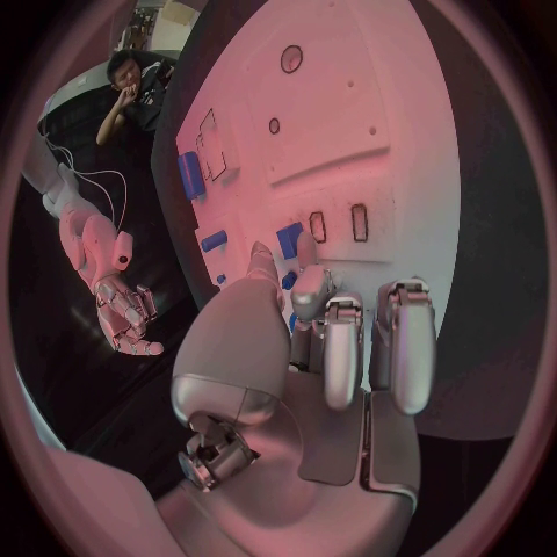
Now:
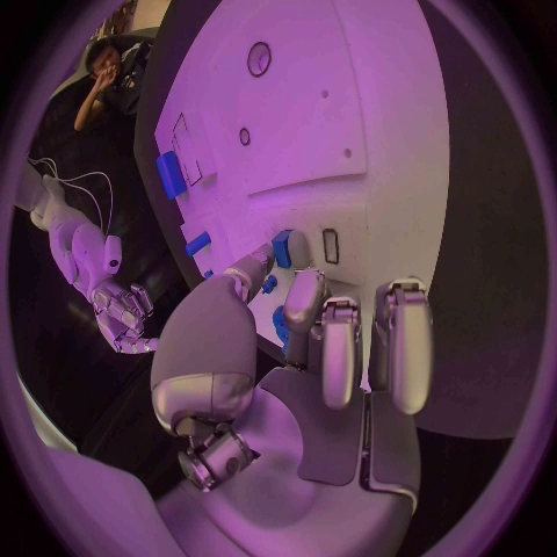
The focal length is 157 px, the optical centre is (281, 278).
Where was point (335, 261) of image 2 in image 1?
[364, 239]
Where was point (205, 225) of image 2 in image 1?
[223, 224]
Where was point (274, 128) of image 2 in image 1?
[304, 115]
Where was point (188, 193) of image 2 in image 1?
[206, 194]
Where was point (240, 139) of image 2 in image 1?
[270, 129]
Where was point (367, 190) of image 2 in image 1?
[390, 165]
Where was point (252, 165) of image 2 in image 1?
[280, 151]
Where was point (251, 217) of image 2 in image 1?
[275, 206]
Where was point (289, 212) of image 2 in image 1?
[317, 193]
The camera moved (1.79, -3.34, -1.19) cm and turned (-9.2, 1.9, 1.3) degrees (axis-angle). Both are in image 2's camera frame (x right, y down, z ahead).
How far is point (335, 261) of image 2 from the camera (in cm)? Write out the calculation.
In image 1: (364, 239)
Lens distortion: too large to triangulate
Depth: about 12.0 cm
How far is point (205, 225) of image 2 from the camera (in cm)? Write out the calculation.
In image 1: (223, 224)
Lens distortion: too large to triangulate
Depth: about 21.2 cm
